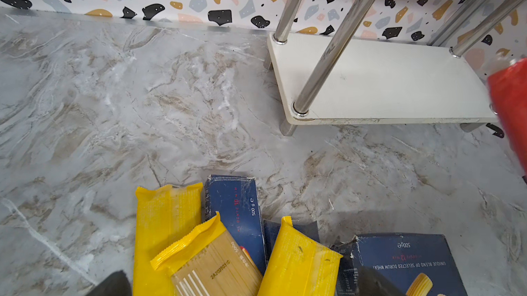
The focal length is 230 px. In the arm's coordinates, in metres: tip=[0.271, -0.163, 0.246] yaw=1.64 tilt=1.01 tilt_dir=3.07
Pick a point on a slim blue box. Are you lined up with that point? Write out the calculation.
Slim blue box: pixel (235, 211)
Going straight down, the gripper lands at: (207, 290)
Error right in the image: about 0.031 m
Error up in the image: about 0.088 m
Image right, in the arm's axes = (cos(yaw), sin(yaw)) = (cos(1.64), sin(1.64)) = (-0.069, 0.998)
Image up, in the arm's axes = (-sin(yaw), cos(yaw)) = (-0.998, -0.069)
Move = error right * image right + error up * image up = 0.031 * (-0.069, 0.998) + 0.088 * (-0.998, -0.069) = (-0.090, 0.025) m
New position = tip + move = (0.271, -0.163) + (-0.090, 0.025) = (0.181, -0.138) m
Length of the move = sqrt((-0.090)^2 + 0.025^2) = 0.093 m
Lined up (within 0.02 m)? 0.093 >= 0.02, so no
